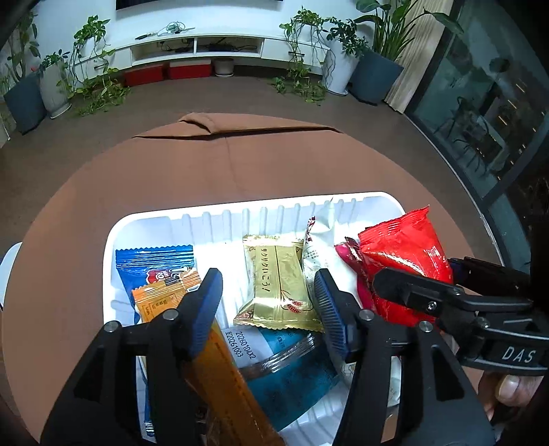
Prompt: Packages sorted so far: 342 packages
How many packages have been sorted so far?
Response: A total of 342 packages have been sorted so far.

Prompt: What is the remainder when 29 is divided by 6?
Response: The remainder is 5.

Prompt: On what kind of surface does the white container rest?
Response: It rests on a rounded tabletop with a brown covering.

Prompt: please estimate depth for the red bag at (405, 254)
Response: About 12.0 cm from the camera.

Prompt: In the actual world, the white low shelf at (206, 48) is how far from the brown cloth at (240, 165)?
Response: ~154.4 cm

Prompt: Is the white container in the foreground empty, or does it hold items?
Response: It holds items.

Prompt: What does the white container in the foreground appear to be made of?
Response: It appears to be made of plastic.

